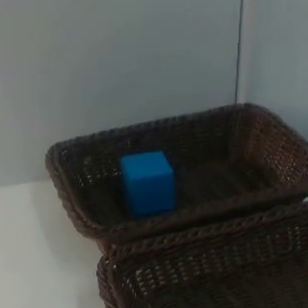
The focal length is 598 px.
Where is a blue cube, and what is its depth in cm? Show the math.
Position in the image: (147, 183)
Endpoints: (122, 188), (174, 179)
Apparent size = √((174 - 122)² + (188 - 179)²) = 53 px
Actual size ≈ 5.9 cm
Depth = focal length · actual size / apparent size = 598 · 5.9 / 53 = 66.6 cm
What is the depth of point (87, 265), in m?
0.645
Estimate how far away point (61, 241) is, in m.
0.676
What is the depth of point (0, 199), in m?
0.743
